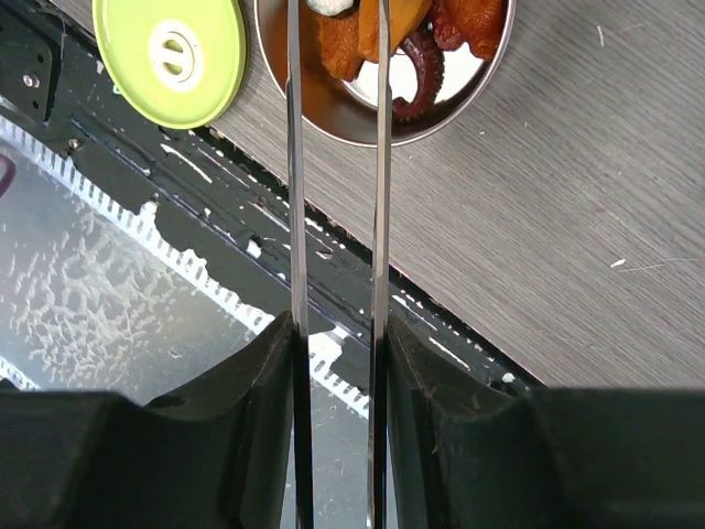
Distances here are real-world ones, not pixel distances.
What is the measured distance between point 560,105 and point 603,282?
109 mm

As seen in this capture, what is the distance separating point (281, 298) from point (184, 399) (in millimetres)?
282

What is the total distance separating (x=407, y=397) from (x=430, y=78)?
192 millimetres

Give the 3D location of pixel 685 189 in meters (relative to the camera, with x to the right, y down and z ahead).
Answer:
(0.178, -0.042, 0.225)

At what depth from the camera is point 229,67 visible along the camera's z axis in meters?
0.273

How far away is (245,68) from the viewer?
0.281 metres

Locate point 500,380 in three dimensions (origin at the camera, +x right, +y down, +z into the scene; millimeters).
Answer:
(113, 82, 317)

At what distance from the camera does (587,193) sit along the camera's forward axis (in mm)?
242

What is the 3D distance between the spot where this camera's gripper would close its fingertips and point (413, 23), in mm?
152

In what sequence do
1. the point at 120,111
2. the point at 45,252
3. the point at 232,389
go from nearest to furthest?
1. the point at 232,389
2. the point at 120,111
3. the point at 45,252

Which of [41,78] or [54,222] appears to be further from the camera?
[54,222]

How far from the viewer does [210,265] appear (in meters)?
0.365

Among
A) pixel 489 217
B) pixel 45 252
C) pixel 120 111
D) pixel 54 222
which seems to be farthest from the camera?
pixel 45 252

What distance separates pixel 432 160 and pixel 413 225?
0.045 meters

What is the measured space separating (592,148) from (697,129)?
4.6 cm

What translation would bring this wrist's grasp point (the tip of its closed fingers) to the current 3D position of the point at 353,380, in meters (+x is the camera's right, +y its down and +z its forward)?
(0.008, 0.076, 0.215)

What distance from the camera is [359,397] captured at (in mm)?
371

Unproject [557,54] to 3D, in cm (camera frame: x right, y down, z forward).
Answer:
(10.8, -11.0, 22.0)

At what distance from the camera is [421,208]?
0.924 ft

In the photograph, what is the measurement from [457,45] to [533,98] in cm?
5.2

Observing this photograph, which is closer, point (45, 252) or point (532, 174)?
point (532, 174)

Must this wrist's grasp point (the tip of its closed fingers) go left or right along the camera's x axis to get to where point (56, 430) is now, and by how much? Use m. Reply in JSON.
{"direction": "left", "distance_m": 0.020}

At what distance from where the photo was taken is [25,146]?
0.382 m

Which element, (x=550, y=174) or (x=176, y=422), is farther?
(x=550, y=174)

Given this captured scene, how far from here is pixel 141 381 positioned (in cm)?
47.8

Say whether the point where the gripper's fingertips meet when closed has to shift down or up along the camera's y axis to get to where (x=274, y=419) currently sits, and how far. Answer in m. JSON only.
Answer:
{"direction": "down", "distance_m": 0.018}

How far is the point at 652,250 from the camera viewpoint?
9.58 inches
